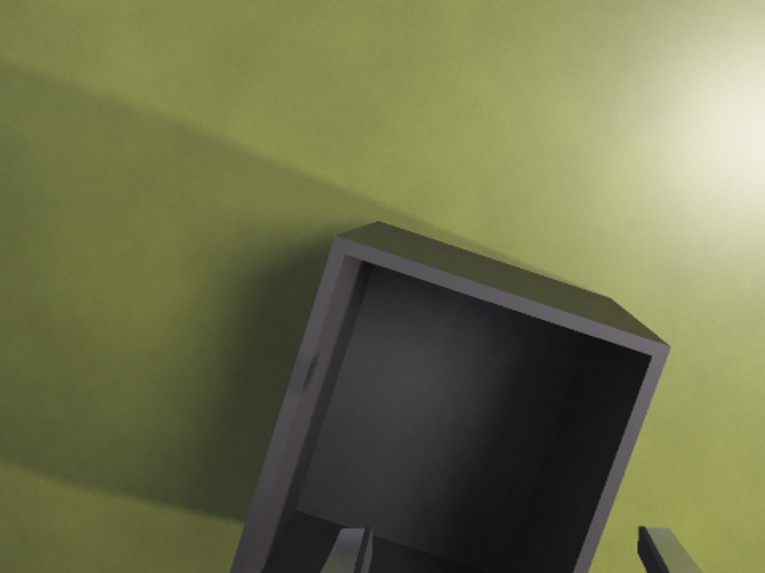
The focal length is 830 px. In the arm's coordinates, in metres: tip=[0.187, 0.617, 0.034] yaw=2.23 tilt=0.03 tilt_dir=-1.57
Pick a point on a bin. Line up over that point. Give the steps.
Bin: at (450, 416)
Going straight down, the gripper lands at: (492, 399)
Gap right in the picture ≈ -0.014 m
Gap up in the picture ≈ -0.005 m
Picture right, in the arm's axes = (cos(yaw), sin(yaw)) = (cos(2.23), sin(2.23)) = (-0.612, 0.790)
Picture up, in the arm's axes = (-sin(yaw), cos(yaw)) = (-0.790, -0.612)
Move = gap right × picture right + gap up × picture up = -0.014 × (-0.612, 0.790) + (-0.005) × (-0.790, -0.612) = (0.013, -0.008) m
Goal = tip + move = (0.187, 0.617) + (0.013, -0.008) = (0.200, 0.609) m
Length of the move = √(0.013² + (-0.008)²) = 0.015 m
Already lined up (within 0.02 m)? 0.015 < 0.02, so yes
